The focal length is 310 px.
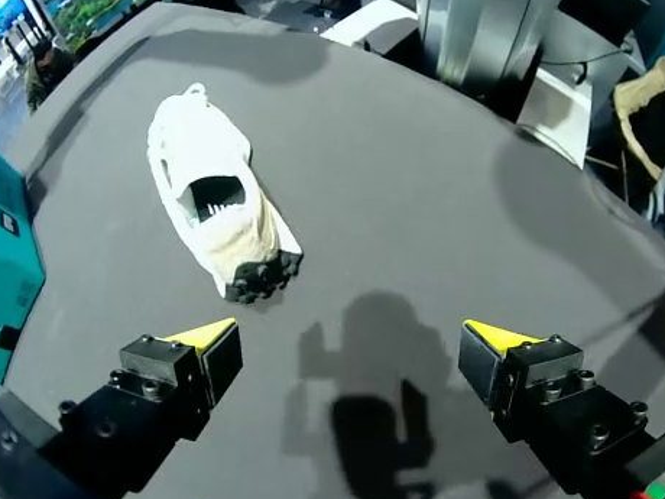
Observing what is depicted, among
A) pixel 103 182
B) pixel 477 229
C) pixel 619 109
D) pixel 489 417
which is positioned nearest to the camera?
pixel 489 417

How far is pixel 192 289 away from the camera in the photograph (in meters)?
0.303

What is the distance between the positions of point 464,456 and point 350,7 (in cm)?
227.7

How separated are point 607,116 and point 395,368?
5.112 feet

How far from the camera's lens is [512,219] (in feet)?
0.978

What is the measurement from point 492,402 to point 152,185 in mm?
420

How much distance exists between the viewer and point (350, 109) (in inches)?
14.34

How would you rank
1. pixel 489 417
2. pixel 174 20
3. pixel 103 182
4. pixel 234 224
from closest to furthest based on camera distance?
pixel 234 224 < pixel 489 417 < pixel 103 182 < pixel 174 20

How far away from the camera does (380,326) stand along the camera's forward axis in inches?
10.90

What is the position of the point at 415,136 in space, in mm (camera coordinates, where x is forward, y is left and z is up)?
(343, -100, 136)

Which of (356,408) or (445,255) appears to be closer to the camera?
(356,408)

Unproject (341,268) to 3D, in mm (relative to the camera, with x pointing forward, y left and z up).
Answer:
(298, -9, -18)

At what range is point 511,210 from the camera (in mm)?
301

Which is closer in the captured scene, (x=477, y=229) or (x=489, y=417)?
(x=489, y=417)

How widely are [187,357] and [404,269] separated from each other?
243mm

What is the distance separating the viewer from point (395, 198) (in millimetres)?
318

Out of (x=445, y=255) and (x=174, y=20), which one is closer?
(x=445, y=255)

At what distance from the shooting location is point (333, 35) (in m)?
0.742

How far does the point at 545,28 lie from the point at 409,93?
46.2 cm

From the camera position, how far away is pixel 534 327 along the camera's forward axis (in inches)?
10.14

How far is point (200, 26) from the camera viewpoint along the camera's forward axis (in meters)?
0.487

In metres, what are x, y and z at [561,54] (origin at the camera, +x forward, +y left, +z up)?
(0.624, -0.729, 0.616)

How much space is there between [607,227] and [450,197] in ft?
0.772
